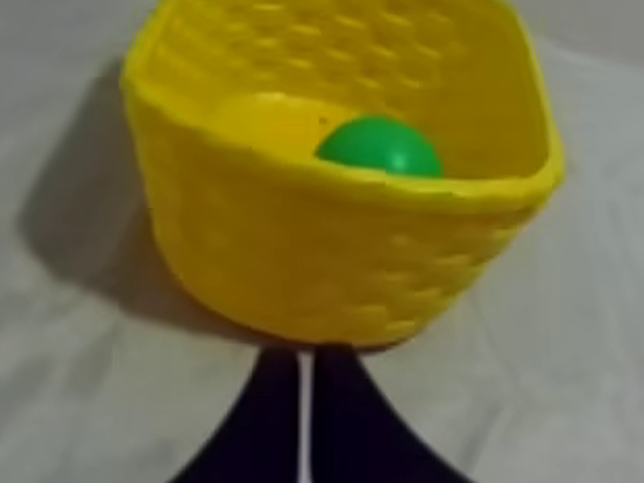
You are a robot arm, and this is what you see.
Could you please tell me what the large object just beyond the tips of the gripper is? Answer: A yellow plastic basket.
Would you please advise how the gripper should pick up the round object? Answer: Please reach in from above and close the fingers gently around its sides so that it doesn't roll away.
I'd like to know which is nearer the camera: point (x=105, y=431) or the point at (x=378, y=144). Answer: point (x=105, y=431)
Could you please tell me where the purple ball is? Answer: The ball is actually green; it's inside the basket.
